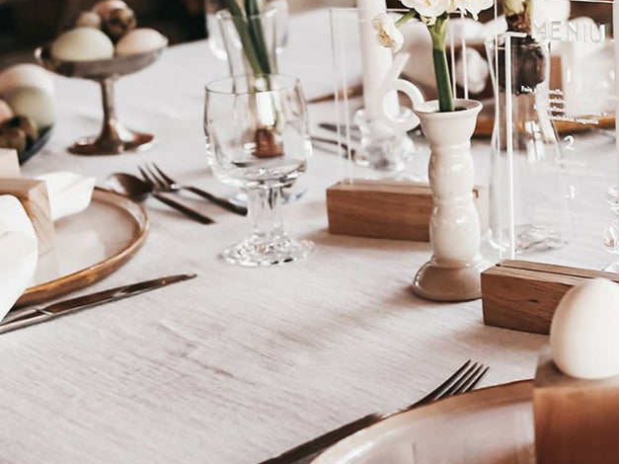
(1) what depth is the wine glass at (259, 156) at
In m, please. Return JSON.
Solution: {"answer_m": 1.49}
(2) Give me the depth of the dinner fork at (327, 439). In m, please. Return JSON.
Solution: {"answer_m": 1.20}
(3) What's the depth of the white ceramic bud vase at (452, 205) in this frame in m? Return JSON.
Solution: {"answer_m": 1.41}
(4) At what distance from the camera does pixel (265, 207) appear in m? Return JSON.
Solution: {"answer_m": 1.51}
